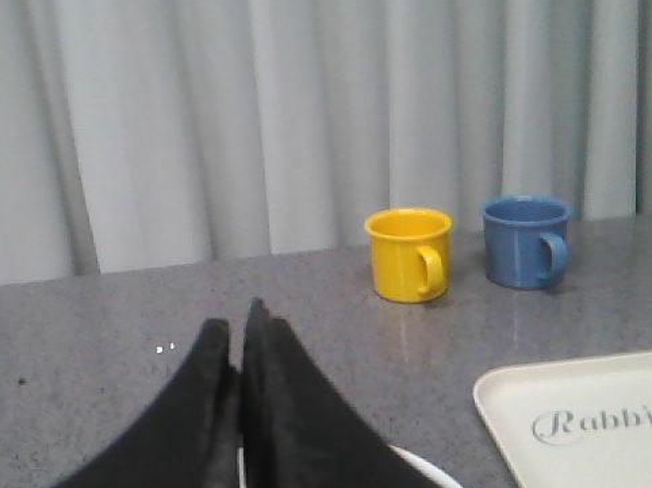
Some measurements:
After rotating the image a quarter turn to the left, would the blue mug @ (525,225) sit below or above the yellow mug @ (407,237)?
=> above
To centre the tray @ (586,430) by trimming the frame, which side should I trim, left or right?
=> left
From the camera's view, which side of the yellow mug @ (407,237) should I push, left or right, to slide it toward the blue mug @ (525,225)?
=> left
